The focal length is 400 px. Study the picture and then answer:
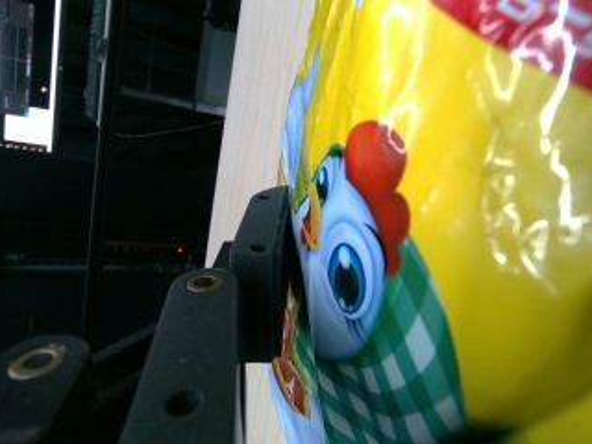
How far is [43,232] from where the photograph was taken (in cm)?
175.7

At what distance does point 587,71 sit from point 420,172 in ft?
0.079

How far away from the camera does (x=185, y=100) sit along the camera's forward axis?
1615 mm

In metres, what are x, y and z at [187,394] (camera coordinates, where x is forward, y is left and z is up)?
(0.057, 0.015, -0.024)

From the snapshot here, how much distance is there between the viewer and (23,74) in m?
1.450

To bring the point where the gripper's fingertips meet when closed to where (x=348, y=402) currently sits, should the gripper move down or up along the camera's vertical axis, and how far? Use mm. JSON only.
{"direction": "down", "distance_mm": 33}

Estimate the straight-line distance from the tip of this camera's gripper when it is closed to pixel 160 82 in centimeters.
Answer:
164.8

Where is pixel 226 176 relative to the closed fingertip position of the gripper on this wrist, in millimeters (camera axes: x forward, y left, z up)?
(418, 106, 61)

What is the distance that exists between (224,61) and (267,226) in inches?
65.31

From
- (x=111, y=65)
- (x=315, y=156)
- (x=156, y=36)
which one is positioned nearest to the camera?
(x=315, y=156)

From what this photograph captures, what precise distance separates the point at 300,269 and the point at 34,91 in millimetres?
1720

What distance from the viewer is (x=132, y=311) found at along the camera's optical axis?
1.543 m

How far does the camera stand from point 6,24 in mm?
1403

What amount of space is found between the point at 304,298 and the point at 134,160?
1.833 m

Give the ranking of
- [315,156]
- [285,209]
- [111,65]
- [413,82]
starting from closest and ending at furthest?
[413,82]
[315,156]
[285,209]
[111,65]

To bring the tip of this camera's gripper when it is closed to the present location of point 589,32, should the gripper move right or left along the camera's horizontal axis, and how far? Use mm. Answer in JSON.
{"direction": "right", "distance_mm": 17}

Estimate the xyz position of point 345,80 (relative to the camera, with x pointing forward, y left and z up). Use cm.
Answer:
(7.5, -0.9, 2.7)

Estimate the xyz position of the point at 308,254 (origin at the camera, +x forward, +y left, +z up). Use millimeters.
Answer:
(86, -3, -7)

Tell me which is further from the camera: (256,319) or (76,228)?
(76,228)

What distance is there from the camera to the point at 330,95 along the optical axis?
81 millimetres

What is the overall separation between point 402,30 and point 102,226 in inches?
49.89

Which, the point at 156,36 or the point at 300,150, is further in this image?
the point at 156,36

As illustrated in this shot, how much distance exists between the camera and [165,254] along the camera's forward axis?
2000 millimetres

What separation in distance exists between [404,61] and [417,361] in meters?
0.048

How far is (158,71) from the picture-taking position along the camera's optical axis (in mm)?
1802

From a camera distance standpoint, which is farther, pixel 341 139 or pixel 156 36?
pixel 156 36

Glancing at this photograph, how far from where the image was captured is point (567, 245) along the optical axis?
0.047 m
